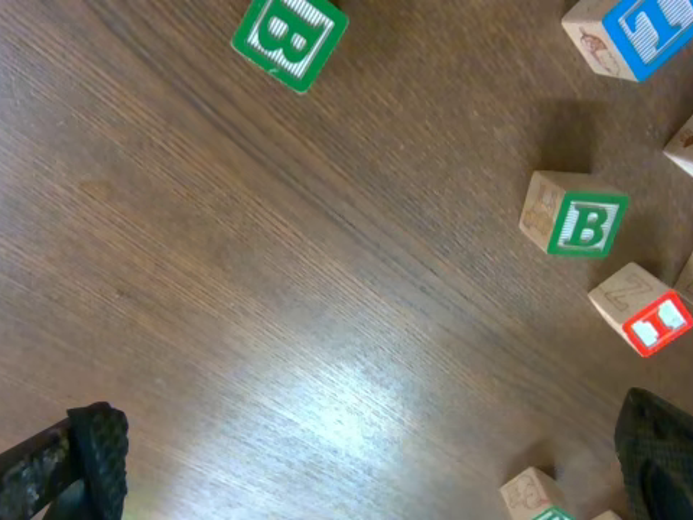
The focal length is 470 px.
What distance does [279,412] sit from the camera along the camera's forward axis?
10.80 inches

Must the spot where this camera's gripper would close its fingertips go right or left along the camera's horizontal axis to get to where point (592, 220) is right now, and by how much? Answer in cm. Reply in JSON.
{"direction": "right", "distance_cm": 10.5}

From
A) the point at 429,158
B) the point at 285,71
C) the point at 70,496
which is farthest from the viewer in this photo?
the point at 429,158

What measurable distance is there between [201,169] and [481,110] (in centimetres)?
12.5

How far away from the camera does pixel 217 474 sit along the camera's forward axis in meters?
0.295

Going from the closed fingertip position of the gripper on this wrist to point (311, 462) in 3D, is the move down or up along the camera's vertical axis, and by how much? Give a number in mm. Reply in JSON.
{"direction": "down", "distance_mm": 94}

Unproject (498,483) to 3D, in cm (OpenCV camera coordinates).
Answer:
(10.6, 15.4, 32.0)

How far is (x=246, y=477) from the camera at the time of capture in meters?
0.297

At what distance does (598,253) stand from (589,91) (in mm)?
72

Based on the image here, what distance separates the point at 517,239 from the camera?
234mm

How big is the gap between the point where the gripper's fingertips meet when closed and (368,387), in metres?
0.181

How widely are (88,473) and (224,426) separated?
0.210m

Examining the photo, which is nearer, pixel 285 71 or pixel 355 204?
pixel 285 71

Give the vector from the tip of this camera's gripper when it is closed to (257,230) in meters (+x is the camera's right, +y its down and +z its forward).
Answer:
(-0.043, -0.048, 0.126)

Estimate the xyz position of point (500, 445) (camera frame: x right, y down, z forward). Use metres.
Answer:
(0.100, 0.121, 0.302)

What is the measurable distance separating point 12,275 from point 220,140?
0.395 feet

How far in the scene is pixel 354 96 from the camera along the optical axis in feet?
0.647

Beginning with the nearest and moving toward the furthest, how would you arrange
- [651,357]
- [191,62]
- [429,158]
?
[191,62], [429,158], [651,357]

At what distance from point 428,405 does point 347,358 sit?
2.45 inches

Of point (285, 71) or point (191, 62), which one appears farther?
point (191, 62)

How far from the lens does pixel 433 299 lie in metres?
0.247

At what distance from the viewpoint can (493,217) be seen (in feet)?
0.745

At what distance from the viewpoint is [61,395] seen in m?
0.257

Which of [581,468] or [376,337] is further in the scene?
[581,468]

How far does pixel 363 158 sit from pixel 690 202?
16.9 centimetres

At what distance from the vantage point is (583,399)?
11.40 inches

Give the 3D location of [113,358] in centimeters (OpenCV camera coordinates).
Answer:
(-12.3, 5.2, 24.8)
